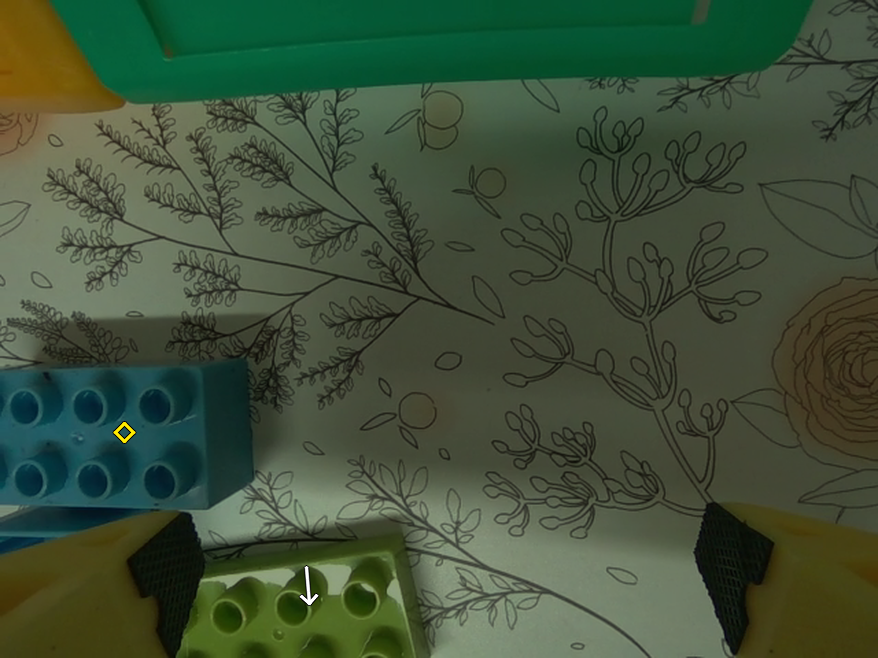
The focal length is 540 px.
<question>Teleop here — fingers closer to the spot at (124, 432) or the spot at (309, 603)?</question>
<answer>the spot at (309, 603)</answer>
